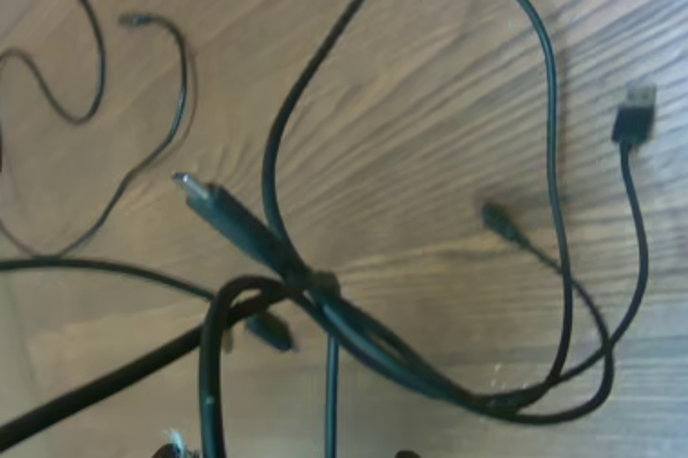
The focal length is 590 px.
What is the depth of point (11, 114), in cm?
75.8
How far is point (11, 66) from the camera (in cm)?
73.5
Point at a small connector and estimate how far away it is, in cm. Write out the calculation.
Location: (638, 109)
Endpoints: (628, 145), (643, 85)
Size in pixels = √((643 - 628)² + (145 - 85)²) = 62 px
Actual size ≈ 3.0 cm
Depth = focal length × actual size / size in pixels = 590 × 3.0 / 62 = 28.5 cm
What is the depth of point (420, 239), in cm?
39.1
